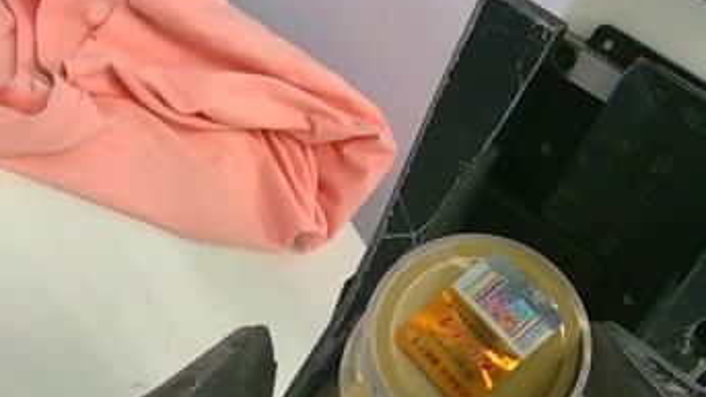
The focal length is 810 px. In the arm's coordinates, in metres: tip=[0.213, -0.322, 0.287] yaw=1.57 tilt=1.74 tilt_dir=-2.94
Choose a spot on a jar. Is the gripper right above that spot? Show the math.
Jar: pixel (464, 367)
Spot straight below the gripper: (426, 340)
Offset right in the picture ≈ 0.000 m
Offset up in the picture ≈ -0.012 m
Picture right, in the arm's axes = (cos(yaw), sin(yaw)) = (cos(1.57), sin(1.57)) = (0.001, 1.000)
Picture up, in the arm's axes = (-sin(yaw), cos(yaw)) = (-1.000, 0.001)
Move = offset right · picture right + offset up · picture up = 0.000 · (0.001, 1.000) + (-0.012) · (-1.000, 0.001) = (0.012, 0.000) m
Target = tip + move = (0.213, -0.322) + (0.012, 0.000) = (0.225, -0.322) m
Length of the move = √(0.012² + 0.000²) = 0.012 m
Lined up (within 0.02 m)? 0.012 < 0.02, so yes
